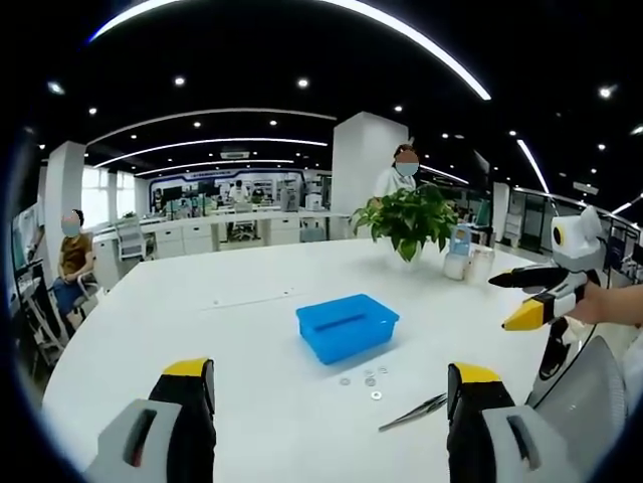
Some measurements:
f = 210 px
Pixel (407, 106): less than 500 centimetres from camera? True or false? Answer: true
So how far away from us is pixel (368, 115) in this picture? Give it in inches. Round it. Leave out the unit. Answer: 107
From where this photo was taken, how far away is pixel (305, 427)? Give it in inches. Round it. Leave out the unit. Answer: 8
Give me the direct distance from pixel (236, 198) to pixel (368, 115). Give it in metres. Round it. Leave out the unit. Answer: 3.00
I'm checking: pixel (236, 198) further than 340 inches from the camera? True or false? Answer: false
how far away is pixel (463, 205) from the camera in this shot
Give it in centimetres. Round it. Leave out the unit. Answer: 430
